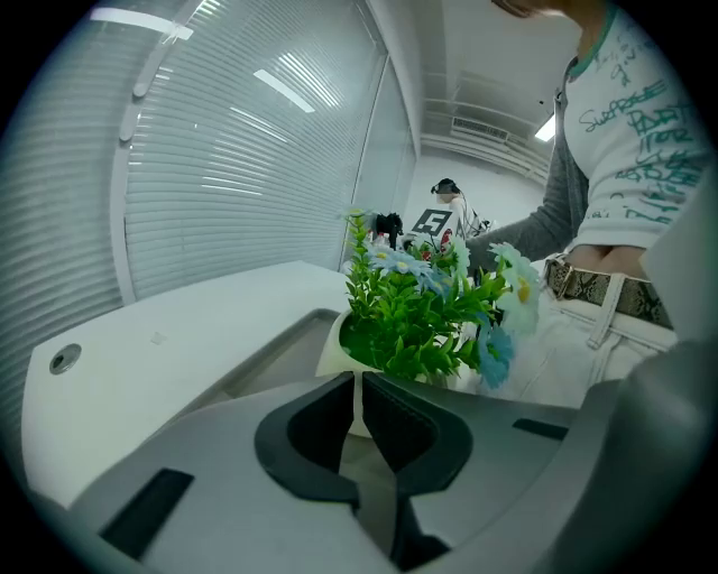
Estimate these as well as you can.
[request] Need the closer of the surface at (x=218, y=212) and the surface at (x=261, y=200) to the camera.
[reply] The surface at (x=218, y=212)
[request] depth of the surface at (x=402, y=176)
Roughly is fine.
[reply] 79 inches
[request] Which is more close to camera, the surface at (x=390, y=202) or the surface at (x=306, y=295)?
[reply] The surface at (x=306, y=295)
